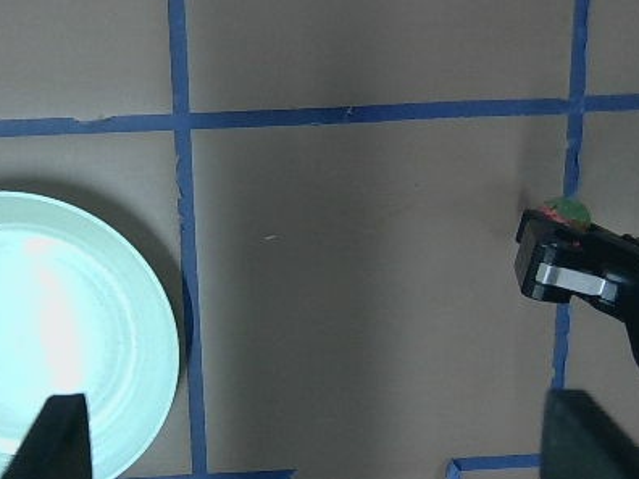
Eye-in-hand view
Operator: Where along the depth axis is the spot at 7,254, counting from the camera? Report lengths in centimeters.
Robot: 45 centimeters.
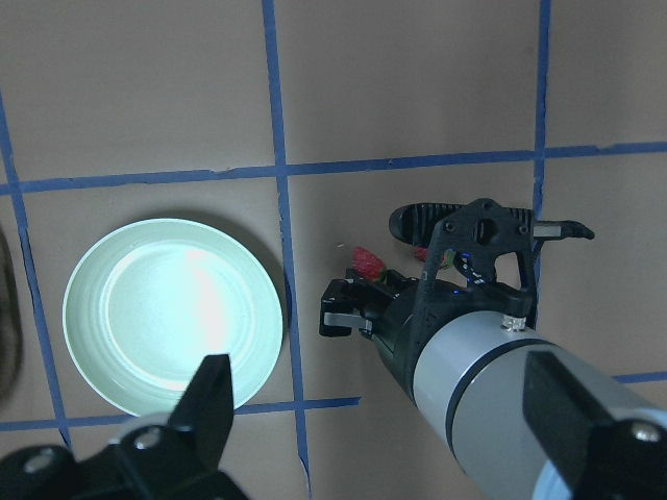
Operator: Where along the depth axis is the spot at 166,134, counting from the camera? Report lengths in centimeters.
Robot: 44 centimeters.
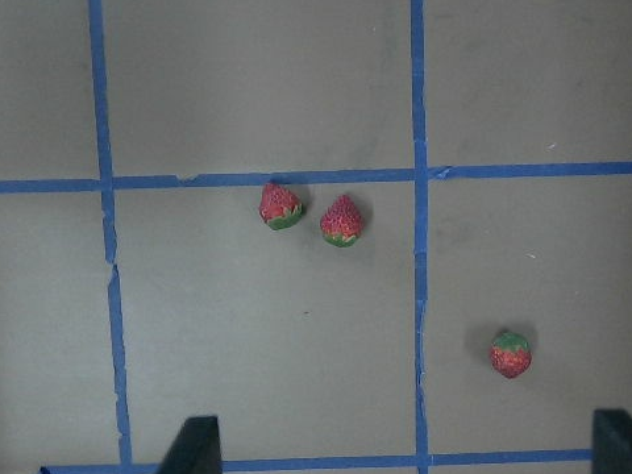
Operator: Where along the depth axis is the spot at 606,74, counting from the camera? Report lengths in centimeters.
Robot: 45 centimeters.
